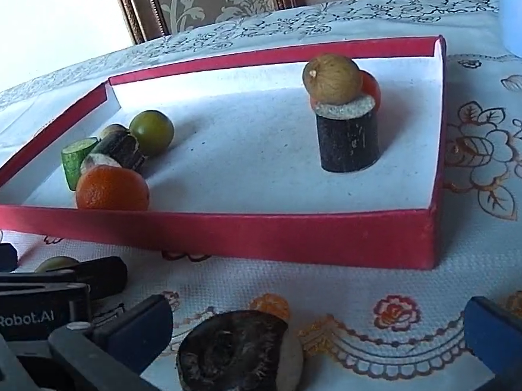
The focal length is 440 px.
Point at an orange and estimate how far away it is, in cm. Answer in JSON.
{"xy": [104, 187], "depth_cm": 21.7}
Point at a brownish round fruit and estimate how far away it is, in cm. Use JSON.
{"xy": [332, 79], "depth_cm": 21.3}
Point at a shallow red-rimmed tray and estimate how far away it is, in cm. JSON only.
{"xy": [240, 184], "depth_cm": 25.1}
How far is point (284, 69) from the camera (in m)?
0.338
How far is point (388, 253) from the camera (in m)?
0.173
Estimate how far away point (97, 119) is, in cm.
37.7
